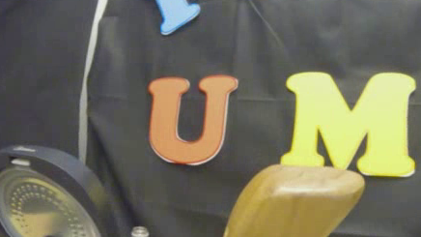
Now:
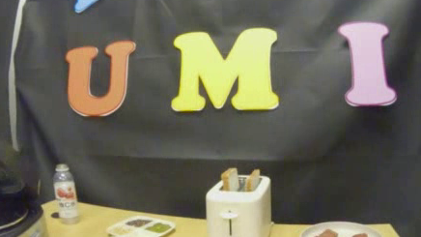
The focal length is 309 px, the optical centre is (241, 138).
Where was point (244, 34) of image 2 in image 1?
[375, 79]
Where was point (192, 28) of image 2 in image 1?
[310, 66]
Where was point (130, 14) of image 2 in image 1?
[230, 43]
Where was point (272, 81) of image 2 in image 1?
[409, 142]
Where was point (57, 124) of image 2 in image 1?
[135, 166]
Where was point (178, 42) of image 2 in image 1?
[291, 82]
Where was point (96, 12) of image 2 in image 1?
[186, 36]
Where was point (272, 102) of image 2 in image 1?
[407, 168]
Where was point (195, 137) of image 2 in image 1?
hidden
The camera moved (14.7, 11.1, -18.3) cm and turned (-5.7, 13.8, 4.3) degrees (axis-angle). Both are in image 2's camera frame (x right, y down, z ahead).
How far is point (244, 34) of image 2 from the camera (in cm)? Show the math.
Match in image 1: (375, 79)
Lens distortion: too large to triangulate
Depth by eye ≈ 98.7 cm
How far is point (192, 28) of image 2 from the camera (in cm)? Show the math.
Match in image 1: (310, 66)
Lens distortion: too large to triangulate
Depth by eye ≈ 102.1 cm
